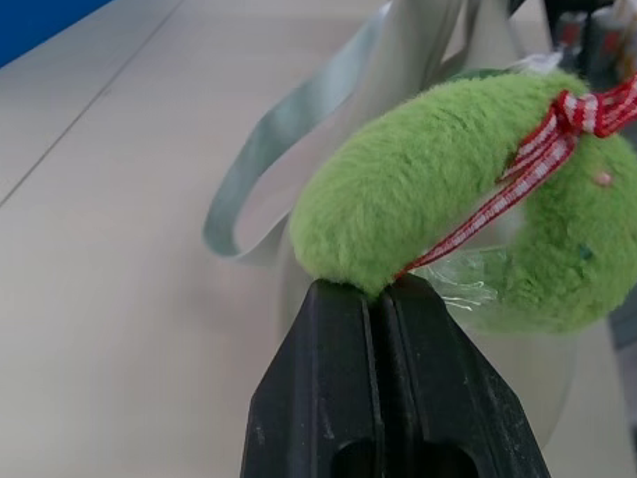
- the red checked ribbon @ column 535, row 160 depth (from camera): 83 millimeters
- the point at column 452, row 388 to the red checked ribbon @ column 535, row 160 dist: 39 millimeters
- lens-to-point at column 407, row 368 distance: 67 millimeters
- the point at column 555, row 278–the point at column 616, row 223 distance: 13 millimeters
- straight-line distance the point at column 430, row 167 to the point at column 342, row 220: 16 millimeters
